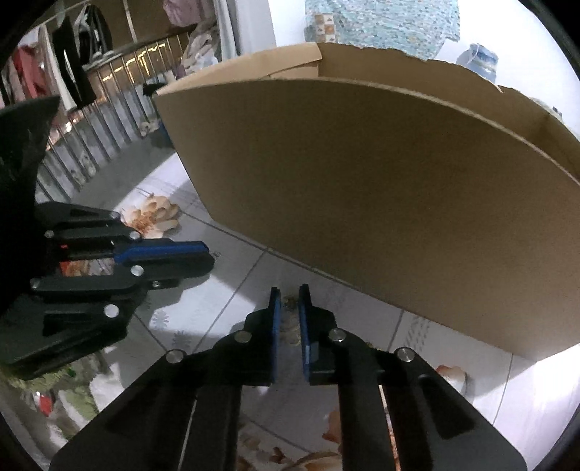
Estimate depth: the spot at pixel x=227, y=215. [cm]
Around 15.3 centimetres.
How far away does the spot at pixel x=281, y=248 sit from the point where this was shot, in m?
It's 0.142 metres away.
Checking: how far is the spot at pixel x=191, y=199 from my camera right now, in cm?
Its depth is about 20.2 centimetres.
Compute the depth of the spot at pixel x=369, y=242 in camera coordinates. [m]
Somewhere near 0.086 metres.
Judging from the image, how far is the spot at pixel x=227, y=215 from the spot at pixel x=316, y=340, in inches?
Somewhere around 4.2 inches.
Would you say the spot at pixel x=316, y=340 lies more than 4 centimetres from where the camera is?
yes
